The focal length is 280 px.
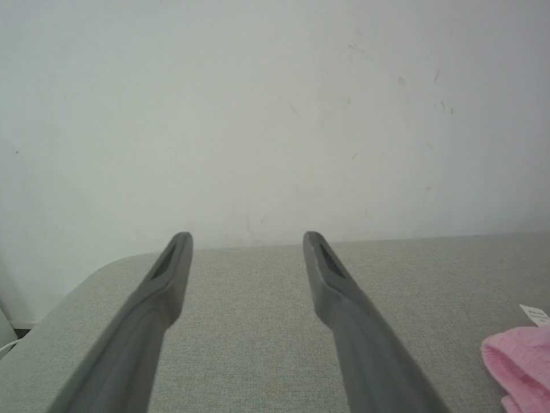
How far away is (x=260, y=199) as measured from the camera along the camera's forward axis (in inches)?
25.23

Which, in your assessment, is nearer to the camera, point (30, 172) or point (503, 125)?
point (503, 125)

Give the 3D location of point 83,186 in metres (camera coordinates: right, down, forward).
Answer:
(-0.461, -0.050, 0.646)

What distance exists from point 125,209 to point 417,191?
0.672 m

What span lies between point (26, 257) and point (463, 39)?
115.4 cm

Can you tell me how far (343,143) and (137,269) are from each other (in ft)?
1.522

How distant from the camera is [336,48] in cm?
52.5

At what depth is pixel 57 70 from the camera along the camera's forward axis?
555 mm

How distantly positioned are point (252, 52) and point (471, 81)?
408 millimetres

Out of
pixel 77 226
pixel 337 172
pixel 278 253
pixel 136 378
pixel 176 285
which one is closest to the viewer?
pixel 136 378

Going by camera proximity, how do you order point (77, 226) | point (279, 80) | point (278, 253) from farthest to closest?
point (77, 226)
point (279, 80)
point (278, 253)

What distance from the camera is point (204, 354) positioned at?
0.273 metres

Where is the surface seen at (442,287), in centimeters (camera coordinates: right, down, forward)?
(19.9, 9.7, 33.7)

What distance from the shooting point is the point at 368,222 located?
2.127 feet

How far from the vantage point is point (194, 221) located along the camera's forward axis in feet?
2.198

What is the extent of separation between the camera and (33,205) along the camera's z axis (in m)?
0.670

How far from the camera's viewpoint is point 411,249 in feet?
1.466

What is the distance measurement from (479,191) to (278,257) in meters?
0.467

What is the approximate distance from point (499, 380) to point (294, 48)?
0.547 meters

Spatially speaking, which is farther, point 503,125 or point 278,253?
point 503,125

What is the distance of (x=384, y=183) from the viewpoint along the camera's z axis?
24.15 inches

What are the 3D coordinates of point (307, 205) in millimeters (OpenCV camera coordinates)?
(73, -3, 640)
